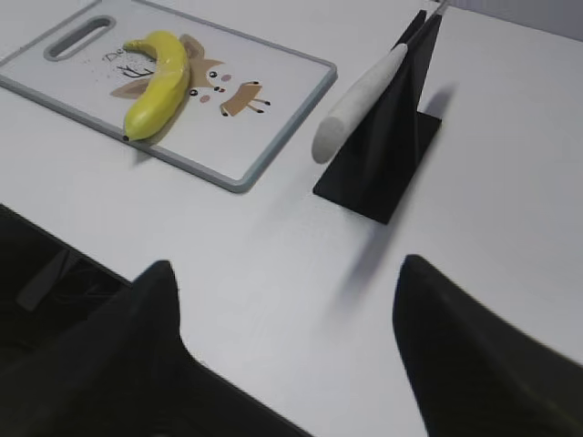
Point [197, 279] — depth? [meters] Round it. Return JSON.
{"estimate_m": 0.37}
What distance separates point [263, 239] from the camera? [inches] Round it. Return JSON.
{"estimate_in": 15}
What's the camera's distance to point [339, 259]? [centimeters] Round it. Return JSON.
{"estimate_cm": 38}
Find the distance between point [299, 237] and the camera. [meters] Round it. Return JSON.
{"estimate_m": 0.39}
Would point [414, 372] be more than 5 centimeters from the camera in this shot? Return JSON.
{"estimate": true}
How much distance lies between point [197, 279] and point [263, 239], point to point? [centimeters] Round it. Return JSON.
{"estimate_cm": 7}
